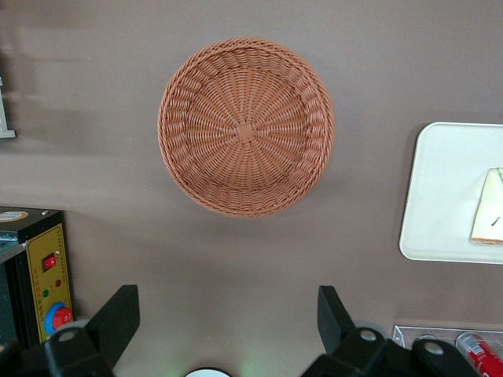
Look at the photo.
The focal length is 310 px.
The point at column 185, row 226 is 0.0 cm above the table.
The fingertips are 41.9 cm off the table.
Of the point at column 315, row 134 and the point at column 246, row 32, the point at column 246, row 32 is lower.
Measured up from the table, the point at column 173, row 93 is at 4.6 cm.
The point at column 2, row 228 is 10.9 cm above the table.
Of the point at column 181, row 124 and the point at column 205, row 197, the point at column 205, row 197 is higher.
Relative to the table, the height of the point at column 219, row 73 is 1.6 cm.
